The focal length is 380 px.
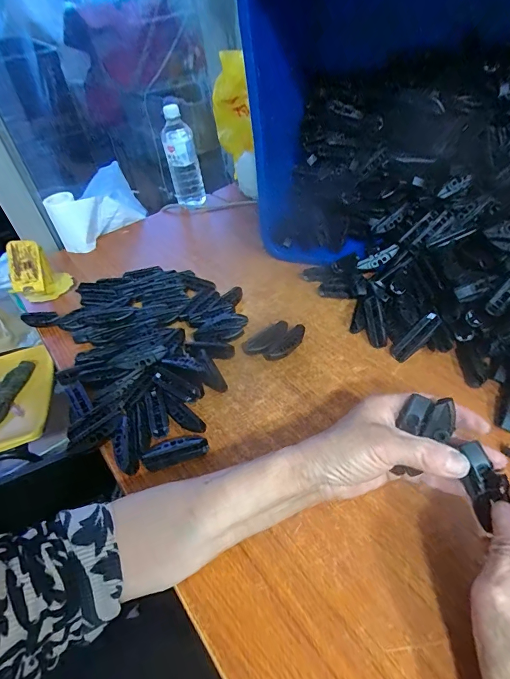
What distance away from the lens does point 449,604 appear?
292mm

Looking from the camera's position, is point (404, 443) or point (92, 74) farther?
point (92, 74)

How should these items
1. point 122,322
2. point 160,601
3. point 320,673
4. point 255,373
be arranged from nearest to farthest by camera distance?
1. point 320,673
2. point 160,601
3. point 255,373
4. point 122,322

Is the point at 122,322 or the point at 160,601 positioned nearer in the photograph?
the point at 160,601

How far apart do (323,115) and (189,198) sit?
15.06 inches

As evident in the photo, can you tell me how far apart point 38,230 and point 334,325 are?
0.67 meters

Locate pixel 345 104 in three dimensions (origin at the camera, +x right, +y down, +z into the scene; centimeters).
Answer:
(15.9, -41.4, 66.0)

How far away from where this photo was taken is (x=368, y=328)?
51.8cm

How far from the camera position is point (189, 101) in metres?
1.33

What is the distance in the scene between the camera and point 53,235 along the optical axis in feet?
2.68

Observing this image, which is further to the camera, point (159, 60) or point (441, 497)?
point (159, 60)

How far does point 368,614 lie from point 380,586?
0.02m

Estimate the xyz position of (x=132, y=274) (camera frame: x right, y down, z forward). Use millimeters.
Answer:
(-220, -117, 674)

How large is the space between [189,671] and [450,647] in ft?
0.83

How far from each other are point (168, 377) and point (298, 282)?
0.29 metres

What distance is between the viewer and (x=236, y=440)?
0.42 meters

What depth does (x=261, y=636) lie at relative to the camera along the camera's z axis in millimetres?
292

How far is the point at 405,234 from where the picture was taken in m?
0.60

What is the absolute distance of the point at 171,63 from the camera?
1774 mm

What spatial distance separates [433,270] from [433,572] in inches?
14.99

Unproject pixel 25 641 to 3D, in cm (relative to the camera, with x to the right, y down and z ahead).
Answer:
(-15.2, 20.0, 24.9)

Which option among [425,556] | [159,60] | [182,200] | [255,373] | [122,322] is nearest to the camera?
[425,556]

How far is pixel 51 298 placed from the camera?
0.69 metres
